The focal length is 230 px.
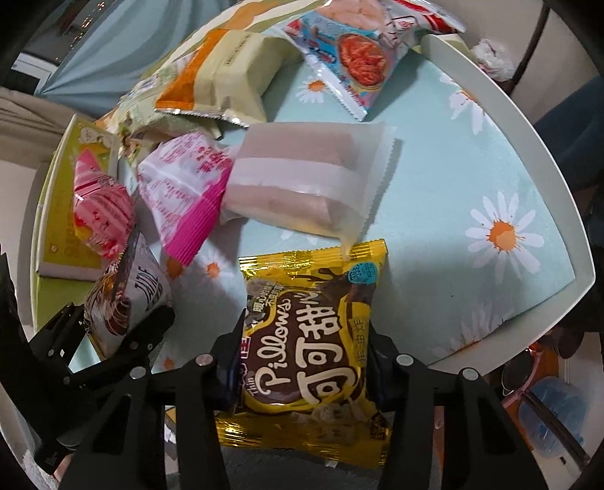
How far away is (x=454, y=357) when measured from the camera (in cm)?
9.8

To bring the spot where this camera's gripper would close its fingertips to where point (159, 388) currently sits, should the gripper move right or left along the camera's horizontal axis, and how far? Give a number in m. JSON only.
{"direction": "left", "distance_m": 0.052}

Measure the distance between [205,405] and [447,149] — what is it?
16.8 cm

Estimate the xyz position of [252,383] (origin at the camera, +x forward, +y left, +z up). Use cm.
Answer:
(7.3, 1.8, -4.5)

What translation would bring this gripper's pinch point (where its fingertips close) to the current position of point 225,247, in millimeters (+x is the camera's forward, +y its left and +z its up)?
(34, 57, 43)

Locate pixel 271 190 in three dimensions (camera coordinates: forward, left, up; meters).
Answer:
(0.120, 0.016, 0.036)

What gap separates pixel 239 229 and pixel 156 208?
0.06 metres

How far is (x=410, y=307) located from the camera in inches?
4.34

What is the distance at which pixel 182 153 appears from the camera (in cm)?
14.2

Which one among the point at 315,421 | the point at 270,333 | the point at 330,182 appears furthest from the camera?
the point at 330,182

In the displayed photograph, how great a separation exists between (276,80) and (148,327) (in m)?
0.23

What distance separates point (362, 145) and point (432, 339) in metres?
0.11

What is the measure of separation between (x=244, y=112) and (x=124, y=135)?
0.13m

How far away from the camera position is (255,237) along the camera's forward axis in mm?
155

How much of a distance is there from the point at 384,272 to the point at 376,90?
113 mm

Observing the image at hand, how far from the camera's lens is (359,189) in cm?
10.9

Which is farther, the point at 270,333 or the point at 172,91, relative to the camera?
the point at 172,91

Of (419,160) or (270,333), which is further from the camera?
(419,160)

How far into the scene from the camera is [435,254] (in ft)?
0.35

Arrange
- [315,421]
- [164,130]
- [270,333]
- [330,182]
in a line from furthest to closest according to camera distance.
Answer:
[164,130] → [330,182] → [270,333] → [315,421]

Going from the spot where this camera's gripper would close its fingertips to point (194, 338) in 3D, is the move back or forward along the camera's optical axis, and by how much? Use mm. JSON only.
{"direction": "forward", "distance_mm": 41}

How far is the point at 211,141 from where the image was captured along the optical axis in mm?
155

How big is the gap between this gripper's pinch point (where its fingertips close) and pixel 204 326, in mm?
90

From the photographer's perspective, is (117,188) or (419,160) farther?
(117,188)

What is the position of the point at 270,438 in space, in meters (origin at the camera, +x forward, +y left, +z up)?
(0.062, 0.011, -0.063)

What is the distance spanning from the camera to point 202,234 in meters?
0.14

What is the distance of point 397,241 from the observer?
0.383 ft
